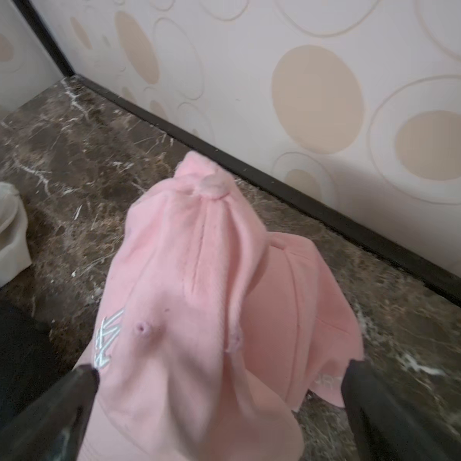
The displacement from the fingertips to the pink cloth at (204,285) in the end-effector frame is 0.8 cm to the left, 2.0 cm up and 2.4 cm forward.
